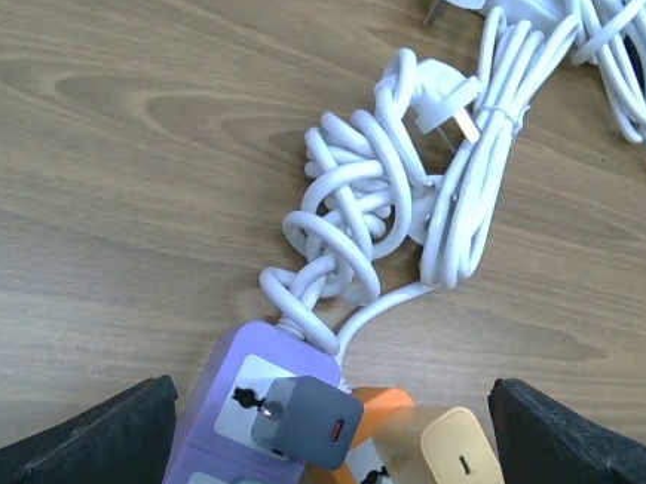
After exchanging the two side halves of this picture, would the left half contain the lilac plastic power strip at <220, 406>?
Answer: no
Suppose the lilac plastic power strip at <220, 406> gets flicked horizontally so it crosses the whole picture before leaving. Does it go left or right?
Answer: right
